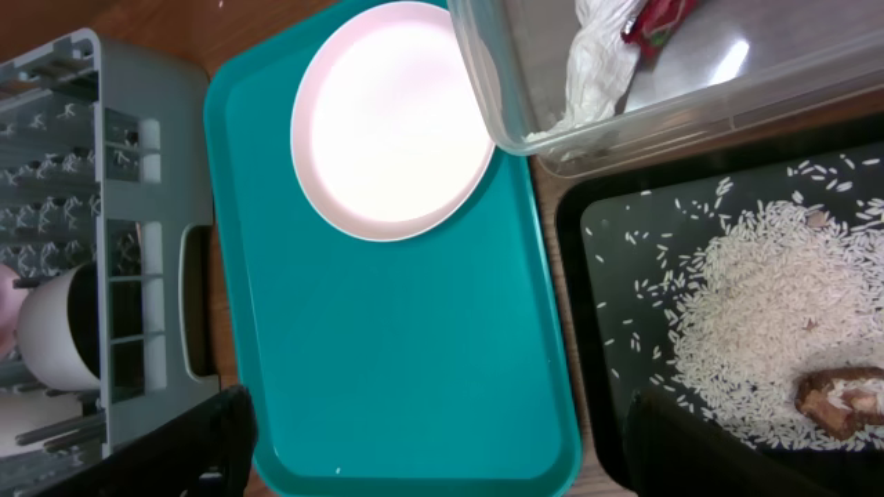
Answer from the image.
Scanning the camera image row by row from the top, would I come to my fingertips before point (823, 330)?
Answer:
no
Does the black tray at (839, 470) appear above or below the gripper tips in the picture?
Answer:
below
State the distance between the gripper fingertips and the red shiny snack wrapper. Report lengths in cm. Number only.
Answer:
26.7
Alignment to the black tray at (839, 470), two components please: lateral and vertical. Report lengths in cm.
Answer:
right: 22.1 and down: 14.4
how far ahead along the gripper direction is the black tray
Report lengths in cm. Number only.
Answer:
10.3
